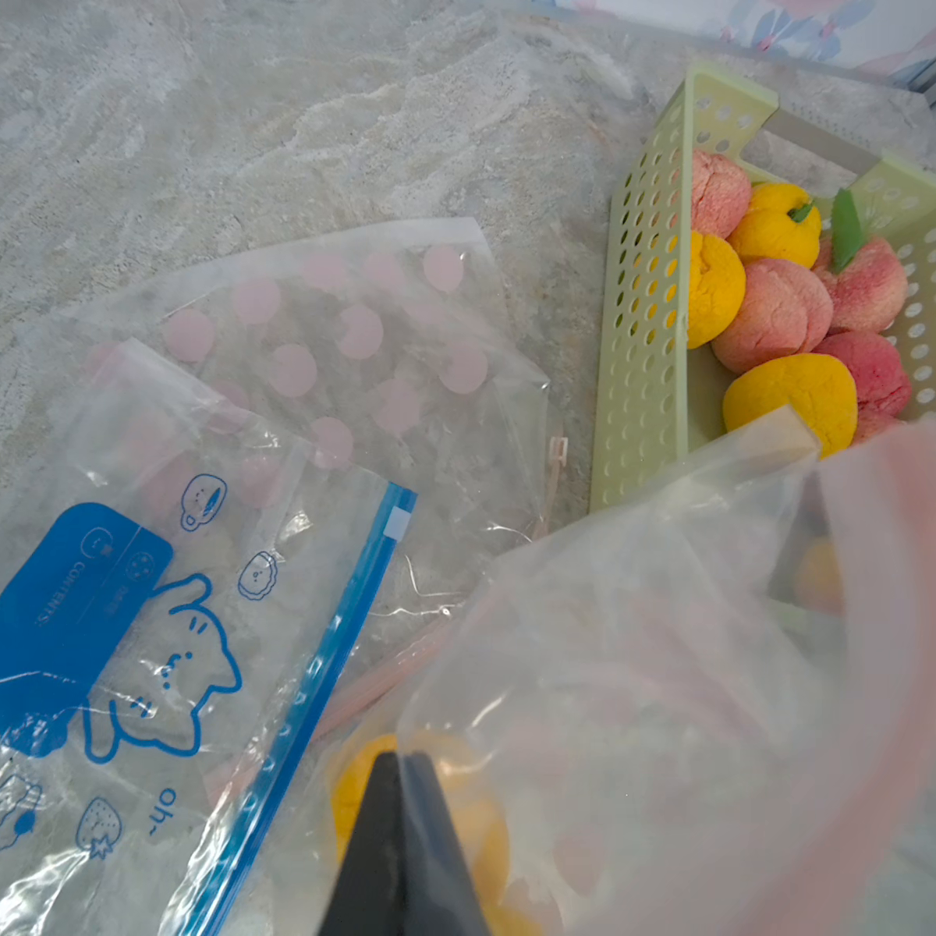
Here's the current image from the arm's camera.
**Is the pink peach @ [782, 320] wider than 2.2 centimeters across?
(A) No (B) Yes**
B

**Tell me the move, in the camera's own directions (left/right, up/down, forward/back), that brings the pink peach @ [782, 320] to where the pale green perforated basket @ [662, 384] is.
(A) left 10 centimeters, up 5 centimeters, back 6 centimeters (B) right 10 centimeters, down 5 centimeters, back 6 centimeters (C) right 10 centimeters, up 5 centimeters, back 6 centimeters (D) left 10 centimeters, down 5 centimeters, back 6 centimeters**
D

